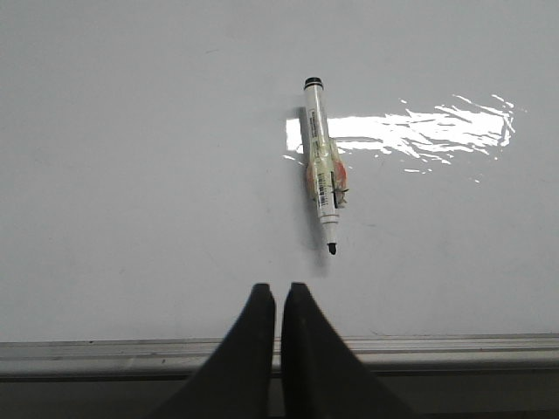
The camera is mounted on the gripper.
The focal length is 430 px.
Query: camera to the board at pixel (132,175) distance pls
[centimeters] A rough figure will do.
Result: Close to 32 centimeters.
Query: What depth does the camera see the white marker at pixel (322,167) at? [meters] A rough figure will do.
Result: Close to 0.31 meters.
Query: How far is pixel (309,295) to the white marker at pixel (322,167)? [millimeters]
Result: The distance is about 208 millimeters.
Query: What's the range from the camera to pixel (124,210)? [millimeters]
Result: Depth: 314 millimeters.
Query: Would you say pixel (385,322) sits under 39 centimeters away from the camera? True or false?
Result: True.
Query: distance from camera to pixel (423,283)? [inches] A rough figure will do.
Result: It's 12 inches away.
